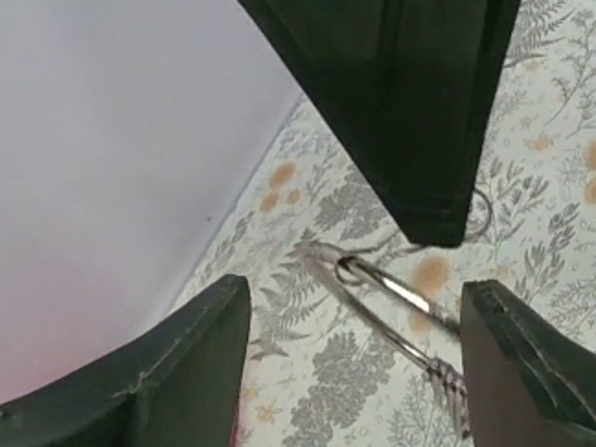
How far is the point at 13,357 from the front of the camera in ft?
2.48

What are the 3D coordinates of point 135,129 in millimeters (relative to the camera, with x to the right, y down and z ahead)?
(-185, -108, 839)

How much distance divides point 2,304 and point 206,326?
0.69 m

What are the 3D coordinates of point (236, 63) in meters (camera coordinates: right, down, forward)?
(-0.078, -0.207, 0.931)

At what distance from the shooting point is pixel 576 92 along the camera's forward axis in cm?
64.0

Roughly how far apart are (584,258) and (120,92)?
0.54 m

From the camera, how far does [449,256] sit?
615 mm

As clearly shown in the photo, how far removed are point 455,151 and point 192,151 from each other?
761 mm

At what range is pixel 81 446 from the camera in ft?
0.22

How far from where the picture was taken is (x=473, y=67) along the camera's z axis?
0.469 feet

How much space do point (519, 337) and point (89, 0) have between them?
781mm

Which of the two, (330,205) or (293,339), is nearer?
(293,339)

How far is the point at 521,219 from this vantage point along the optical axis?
1.932 feet

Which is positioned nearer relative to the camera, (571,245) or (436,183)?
(436,183)

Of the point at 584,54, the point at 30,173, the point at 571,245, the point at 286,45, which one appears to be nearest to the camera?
the point at 286,45

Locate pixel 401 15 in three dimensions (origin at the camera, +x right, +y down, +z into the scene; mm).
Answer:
(21, -41, 140)

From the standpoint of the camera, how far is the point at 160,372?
9.5 cm

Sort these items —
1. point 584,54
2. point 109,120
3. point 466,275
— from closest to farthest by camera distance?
point 466,275 < point 584,54 < point 109,120

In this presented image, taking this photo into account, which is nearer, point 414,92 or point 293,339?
point 414,92

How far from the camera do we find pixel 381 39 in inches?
5.58

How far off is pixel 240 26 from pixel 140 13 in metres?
0.14

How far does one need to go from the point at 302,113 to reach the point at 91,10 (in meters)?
0.28

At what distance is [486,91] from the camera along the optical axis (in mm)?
144
